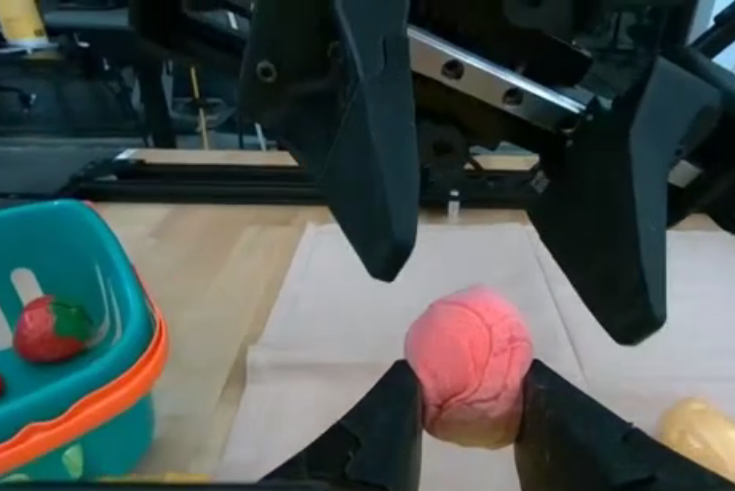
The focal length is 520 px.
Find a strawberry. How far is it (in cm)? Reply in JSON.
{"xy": [53, 336], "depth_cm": 33.8}
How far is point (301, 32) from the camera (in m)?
0.127
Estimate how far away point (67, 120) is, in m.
3.048
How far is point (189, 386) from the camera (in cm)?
34.1
